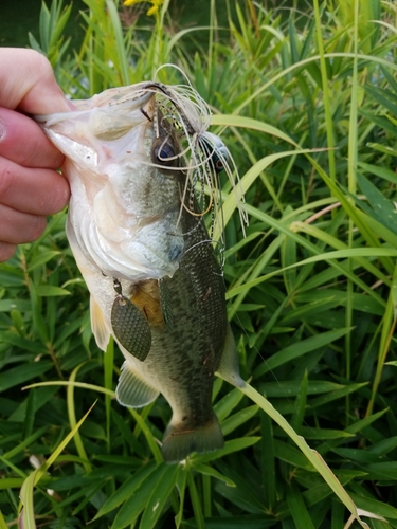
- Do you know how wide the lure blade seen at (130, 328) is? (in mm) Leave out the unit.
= 15
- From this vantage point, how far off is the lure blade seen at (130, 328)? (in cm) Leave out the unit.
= 29.2
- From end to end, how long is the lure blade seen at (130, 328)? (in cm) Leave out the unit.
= 2.9
